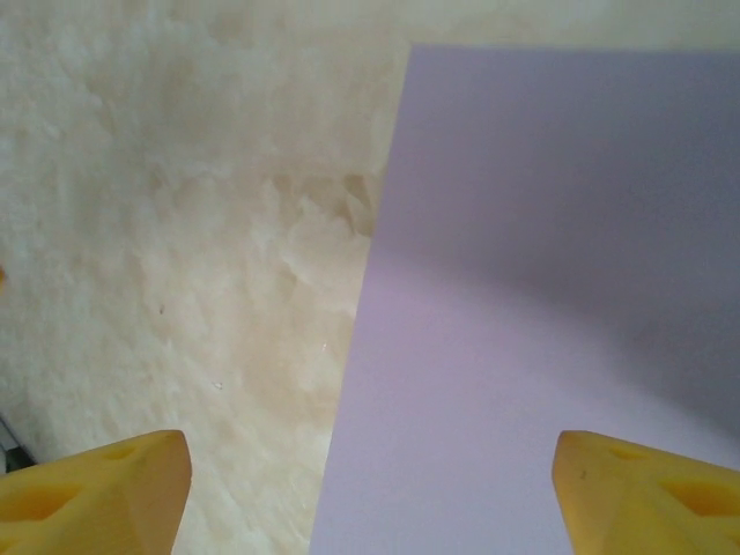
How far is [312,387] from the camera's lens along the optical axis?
0.586 feet

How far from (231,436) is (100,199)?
17.2cm

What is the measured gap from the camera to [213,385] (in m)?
0.219

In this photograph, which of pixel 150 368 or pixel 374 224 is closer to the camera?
pixel 374 224

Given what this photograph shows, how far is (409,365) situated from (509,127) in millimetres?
79

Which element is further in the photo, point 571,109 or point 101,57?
point 101,57

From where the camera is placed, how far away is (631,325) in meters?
0.111

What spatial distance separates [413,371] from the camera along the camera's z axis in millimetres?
150

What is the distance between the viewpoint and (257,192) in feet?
0.619

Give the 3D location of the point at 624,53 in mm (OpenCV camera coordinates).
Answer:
(60, -54, 107)

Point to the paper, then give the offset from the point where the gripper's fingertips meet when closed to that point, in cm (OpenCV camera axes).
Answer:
(544, 289), offset (4.6, -3.3, 2.9)

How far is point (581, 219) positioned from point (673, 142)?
0.084 feet

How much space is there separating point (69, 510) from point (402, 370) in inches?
4.10

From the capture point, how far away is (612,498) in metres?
0.074

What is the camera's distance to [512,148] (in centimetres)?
12.4

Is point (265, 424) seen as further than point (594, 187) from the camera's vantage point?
Yes

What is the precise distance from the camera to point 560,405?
0.402ft

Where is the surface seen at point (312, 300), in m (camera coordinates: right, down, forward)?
(-0.022, 0.007, 0.174)
